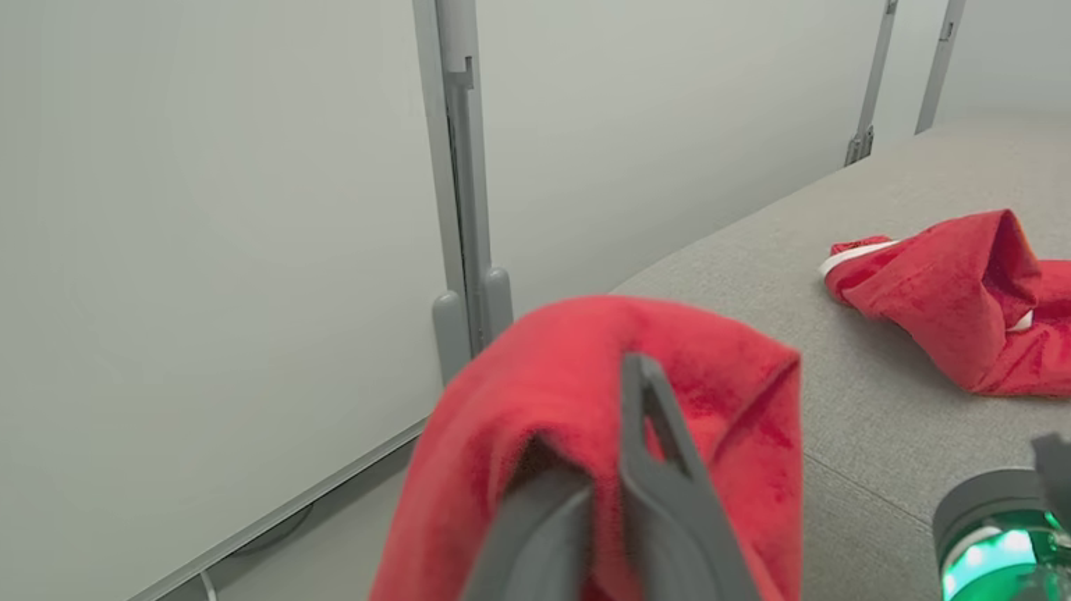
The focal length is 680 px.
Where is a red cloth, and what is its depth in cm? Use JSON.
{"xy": [956, 283], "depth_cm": 43.1}
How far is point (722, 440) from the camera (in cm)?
12.1
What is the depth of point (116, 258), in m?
0.53
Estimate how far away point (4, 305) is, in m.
0.48
